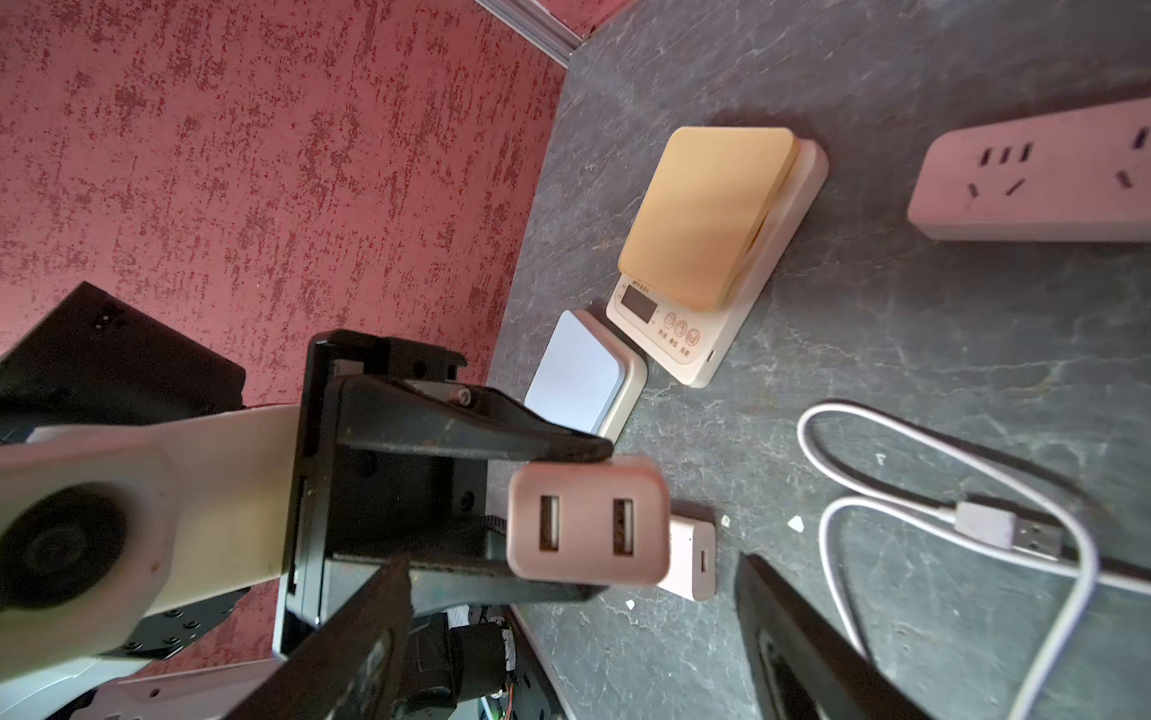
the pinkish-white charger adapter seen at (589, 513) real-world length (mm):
39
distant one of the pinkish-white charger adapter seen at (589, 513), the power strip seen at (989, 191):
power strip
